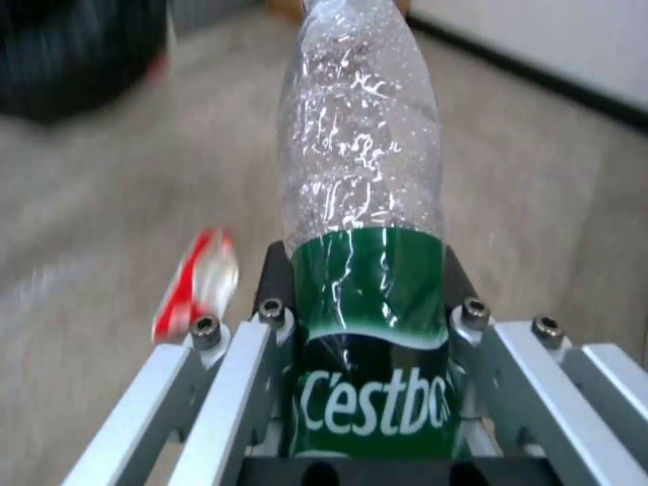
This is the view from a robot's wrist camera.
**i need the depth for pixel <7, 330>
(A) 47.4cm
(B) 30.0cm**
(A)

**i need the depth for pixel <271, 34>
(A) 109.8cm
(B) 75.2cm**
(A)

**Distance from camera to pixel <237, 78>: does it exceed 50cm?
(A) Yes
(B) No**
(A)

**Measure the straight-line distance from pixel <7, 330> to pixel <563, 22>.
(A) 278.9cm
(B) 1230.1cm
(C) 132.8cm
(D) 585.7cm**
(C)

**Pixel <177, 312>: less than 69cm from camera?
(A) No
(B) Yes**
(B)

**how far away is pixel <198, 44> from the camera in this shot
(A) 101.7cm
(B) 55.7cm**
(A)

